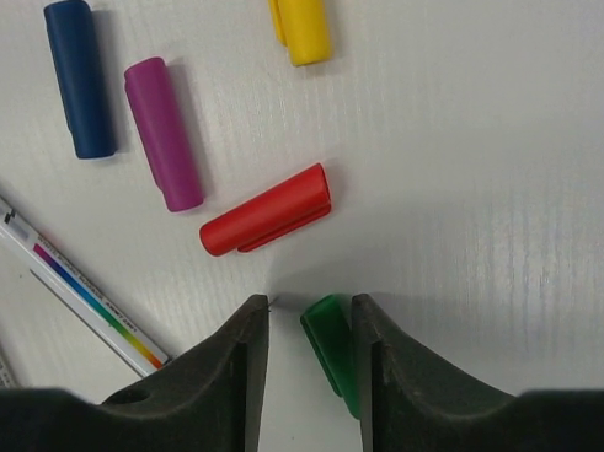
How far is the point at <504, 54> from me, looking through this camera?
Around 12.3 centimeters
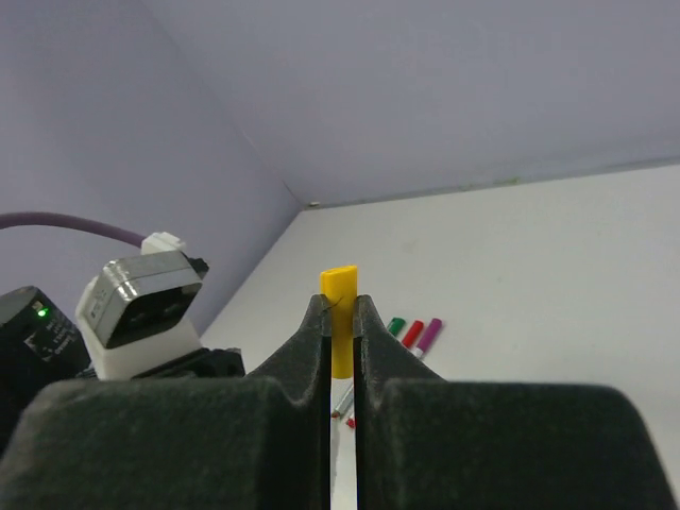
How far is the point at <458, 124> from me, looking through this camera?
Around 60.3 centimeters
